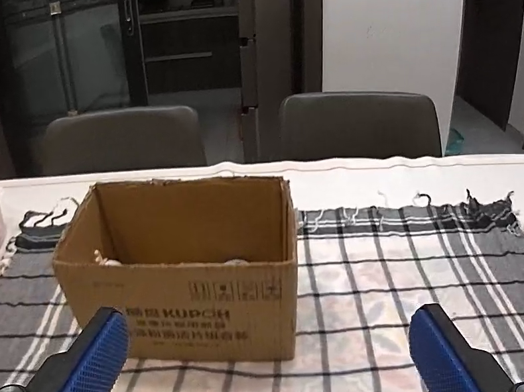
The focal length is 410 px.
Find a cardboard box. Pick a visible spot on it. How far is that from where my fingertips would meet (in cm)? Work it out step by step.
Where the fingertips would meet: at (270, 312), depth ~ 12.9 cm
Cardboard box: at (174, 235), depth ~ 50.5 cm
Forward = object depth - fingertip depth = 50.5 - 12.9 = 37.6 cm
Right of the fingertips ~ -11.8 cm
Down from the fingertips ~ 0.8 cm
Total distance = sqrt(forward**2 + right**2 + down**2) = sqrt(37.6**2 + (-11.8)**2 + 0.8**2) = 39.4 cm
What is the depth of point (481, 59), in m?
3.129
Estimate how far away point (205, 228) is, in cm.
50.0
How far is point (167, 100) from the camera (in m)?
3.433
